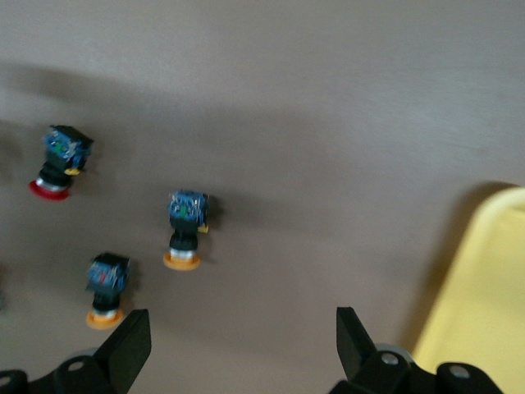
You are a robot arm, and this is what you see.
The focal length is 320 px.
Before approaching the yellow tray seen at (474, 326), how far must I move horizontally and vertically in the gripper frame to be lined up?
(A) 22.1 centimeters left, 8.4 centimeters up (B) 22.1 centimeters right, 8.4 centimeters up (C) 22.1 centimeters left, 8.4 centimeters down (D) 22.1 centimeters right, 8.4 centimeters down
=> D
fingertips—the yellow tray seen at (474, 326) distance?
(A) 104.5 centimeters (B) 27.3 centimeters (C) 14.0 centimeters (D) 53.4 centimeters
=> B
